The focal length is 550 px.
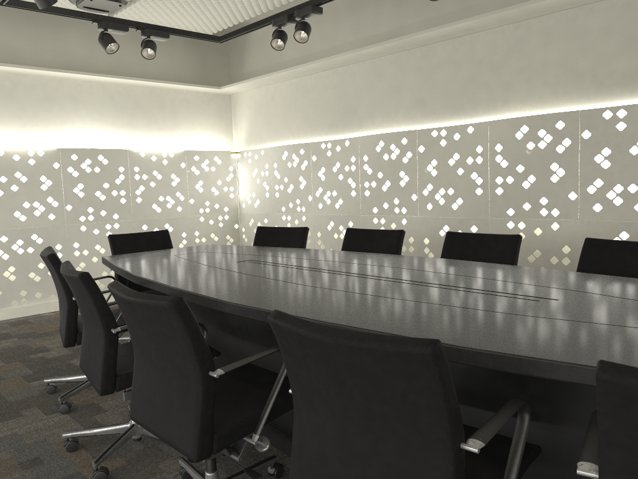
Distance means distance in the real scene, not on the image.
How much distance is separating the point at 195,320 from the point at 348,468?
1.78 feet

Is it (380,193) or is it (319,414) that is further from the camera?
(380,193)

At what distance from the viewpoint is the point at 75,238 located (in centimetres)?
481

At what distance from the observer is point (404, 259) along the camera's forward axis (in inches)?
104

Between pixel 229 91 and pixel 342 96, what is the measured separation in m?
1.54

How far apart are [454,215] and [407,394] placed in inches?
121

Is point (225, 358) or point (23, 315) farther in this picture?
point (23, 315)

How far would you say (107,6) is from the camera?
3701mm

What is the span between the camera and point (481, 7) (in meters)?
3.74

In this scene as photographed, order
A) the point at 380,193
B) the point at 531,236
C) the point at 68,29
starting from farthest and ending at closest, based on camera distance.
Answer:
the point at 68,29, the point at 380,193, the point at 531,236

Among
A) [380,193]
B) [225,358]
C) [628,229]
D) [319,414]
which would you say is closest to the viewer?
[319,414]

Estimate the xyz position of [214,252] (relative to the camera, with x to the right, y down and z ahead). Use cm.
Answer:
(-61, 7, 321)

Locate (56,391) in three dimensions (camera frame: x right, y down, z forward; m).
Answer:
(-1.37, 0.79, 2.87)

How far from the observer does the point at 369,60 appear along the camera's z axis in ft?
14.8

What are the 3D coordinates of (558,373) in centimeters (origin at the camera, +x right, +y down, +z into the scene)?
(48, 27, 111)

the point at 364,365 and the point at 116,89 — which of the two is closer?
the point at 364,365

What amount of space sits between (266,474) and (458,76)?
3020mm

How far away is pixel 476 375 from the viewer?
153 centimetres

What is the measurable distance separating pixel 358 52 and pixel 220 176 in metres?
2.17

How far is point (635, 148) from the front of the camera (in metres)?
3.13

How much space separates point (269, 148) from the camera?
546 cm

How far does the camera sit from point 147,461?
6.89 feet

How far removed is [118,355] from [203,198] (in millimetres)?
3584
